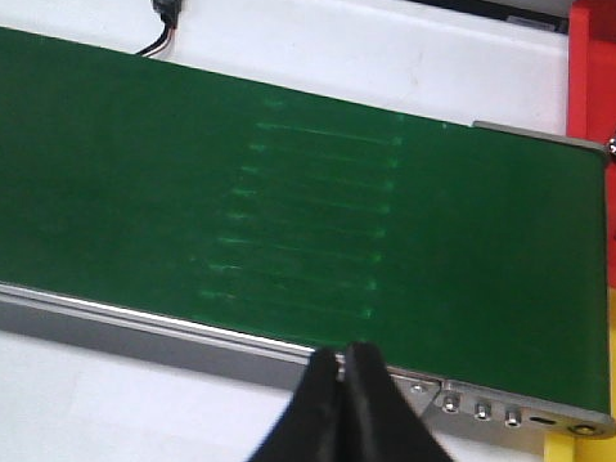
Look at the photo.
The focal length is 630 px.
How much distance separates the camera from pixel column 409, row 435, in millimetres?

82

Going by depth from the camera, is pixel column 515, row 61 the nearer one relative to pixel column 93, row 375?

no

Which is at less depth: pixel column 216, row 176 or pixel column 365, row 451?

pixel column 365, row 451

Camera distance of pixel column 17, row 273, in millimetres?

299

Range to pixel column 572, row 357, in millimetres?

289

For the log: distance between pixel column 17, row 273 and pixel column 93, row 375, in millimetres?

77

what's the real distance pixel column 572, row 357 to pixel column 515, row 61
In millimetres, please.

265

